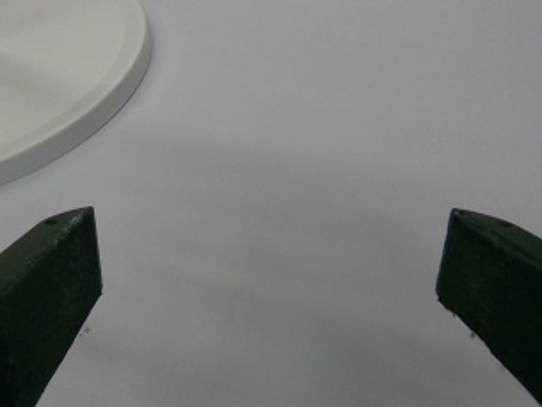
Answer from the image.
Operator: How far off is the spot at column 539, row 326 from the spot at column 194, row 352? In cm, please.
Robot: approx. 8.5 cm
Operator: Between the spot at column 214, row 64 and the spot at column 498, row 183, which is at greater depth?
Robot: the spot at column 214, row 64
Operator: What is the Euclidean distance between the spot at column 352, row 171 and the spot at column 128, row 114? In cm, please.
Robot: approx. 10.4 cm
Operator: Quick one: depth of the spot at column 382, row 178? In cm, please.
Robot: approx. 16.1 cm
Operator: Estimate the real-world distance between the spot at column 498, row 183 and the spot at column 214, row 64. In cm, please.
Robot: approx. 14.2 cm
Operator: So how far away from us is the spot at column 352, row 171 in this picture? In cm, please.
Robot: approx. 16.2 cm
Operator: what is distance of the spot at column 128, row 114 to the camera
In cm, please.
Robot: approx. 17.5 cm
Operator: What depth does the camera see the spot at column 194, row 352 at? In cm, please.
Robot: approx. 11.5 cm
